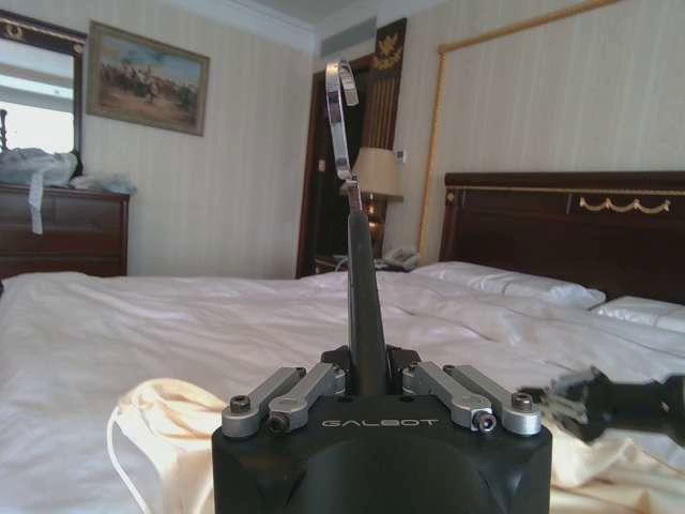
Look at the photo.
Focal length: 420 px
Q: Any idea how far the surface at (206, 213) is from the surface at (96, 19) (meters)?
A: 1.51
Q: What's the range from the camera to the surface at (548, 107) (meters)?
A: 2.13
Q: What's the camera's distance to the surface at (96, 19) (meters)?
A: 2.84
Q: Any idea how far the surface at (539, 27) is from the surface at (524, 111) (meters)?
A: 0.43
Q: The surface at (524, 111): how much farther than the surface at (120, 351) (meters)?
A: 1.45
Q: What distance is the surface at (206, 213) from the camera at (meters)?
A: 3.51
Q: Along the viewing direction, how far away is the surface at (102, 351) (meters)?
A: 0.77
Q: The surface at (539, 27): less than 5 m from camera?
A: yep
